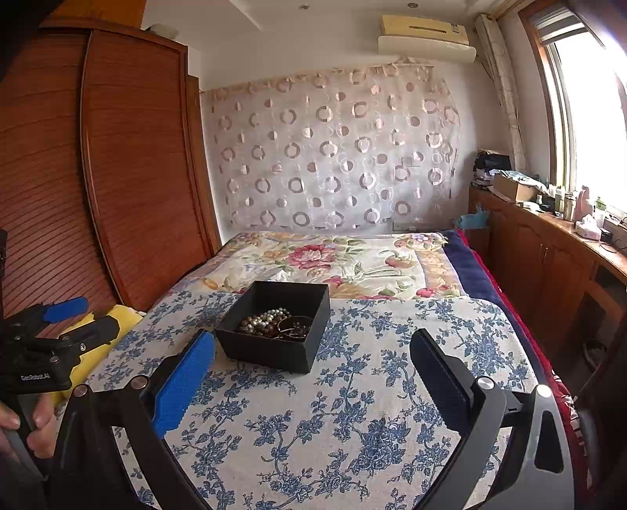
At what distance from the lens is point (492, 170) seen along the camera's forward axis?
4.850ft

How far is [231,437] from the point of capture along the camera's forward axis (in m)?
0.203

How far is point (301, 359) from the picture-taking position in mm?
270

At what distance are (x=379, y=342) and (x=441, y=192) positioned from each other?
2.014 meters

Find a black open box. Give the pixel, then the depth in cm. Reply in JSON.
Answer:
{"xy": [270, 349], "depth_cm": 27.5}

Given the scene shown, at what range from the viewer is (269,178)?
212.7 centimetres

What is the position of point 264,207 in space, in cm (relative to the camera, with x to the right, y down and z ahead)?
(-45.6, -54.8, 225.7)

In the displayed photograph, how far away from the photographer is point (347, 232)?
2222 mm

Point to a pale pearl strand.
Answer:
(270, 316)

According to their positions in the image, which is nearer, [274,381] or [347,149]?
[274,381]

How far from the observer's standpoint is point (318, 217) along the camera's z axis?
87.02 inches

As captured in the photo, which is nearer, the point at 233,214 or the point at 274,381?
the point at 274,381

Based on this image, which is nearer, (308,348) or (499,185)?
(308,348)

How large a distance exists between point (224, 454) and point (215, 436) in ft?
0.088

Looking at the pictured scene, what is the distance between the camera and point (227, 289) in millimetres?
1024

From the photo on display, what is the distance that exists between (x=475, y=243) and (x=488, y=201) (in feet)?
1.224

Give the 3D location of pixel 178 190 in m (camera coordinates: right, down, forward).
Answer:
(-0.743, -0.413, 1.153)

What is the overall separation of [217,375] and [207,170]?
236.1cm

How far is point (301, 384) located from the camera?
0.269 meters
